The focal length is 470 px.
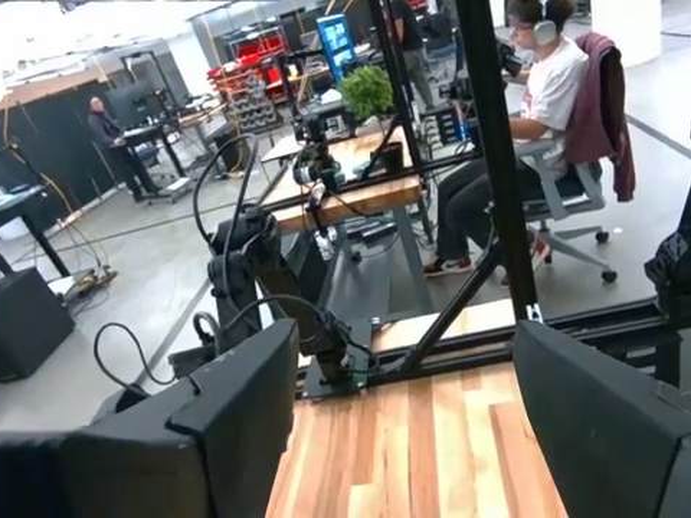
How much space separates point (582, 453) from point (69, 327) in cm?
422.0

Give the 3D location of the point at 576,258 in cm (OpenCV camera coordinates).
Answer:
(123.8, -0.4, 241.8)

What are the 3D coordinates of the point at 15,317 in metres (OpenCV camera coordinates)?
(-2.233, 0.396, 3.265)

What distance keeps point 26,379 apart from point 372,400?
131.15 inches

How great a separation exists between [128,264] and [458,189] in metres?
3.57

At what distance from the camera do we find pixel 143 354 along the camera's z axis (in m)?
3.04

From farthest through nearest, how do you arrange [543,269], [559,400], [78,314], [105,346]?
[78,314]
[105,346]
[543,269]
[559,400]

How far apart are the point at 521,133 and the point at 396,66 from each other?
2.159ft

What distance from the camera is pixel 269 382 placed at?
0.276 feet

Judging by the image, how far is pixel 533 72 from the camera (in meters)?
1.97

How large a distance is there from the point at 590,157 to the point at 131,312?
10.838 ft

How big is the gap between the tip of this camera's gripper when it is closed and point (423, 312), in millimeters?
1952

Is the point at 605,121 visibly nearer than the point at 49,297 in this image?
Yes

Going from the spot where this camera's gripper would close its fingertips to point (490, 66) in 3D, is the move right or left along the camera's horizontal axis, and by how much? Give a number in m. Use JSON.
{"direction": "right", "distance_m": 0.166}

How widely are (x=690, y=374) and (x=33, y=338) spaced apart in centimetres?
382.0

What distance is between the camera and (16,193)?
397.5 centimetres

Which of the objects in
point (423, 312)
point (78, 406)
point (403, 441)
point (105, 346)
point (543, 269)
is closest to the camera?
point (403, 441)

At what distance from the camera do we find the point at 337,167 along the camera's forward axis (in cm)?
195.2

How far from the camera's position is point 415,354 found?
0.84m

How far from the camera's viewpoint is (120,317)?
3.67m

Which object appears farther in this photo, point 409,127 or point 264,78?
point 264,78

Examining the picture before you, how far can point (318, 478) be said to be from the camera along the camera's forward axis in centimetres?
73.1

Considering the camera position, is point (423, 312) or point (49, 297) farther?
point (49, 297)

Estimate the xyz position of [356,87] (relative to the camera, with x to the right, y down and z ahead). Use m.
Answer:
(0.044, -0.656, 1.782)

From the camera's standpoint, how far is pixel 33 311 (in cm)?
341.4

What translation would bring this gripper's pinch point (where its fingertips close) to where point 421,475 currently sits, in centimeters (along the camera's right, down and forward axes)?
(9.5, 29.8, 56.5)

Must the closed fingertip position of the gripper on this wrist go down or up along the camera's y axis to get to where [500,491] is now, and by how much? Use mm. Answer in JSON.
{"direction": "down", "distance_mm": 293}
